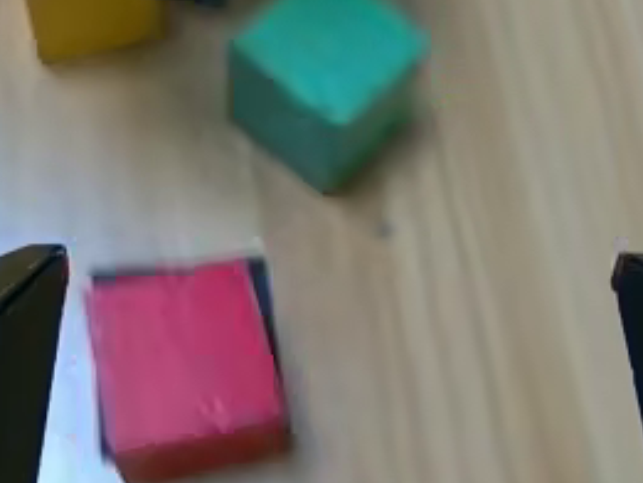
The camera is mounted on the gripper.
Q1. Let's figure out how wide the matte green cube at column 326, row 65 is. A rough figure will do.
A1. About 51 millimeters.

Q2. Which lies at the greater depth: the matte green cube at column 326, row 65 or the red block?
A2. Looks like the matte green cube.

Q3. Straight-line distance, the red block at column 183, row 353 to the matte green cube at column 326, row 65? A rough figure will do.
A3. Close to 91 millimeters.

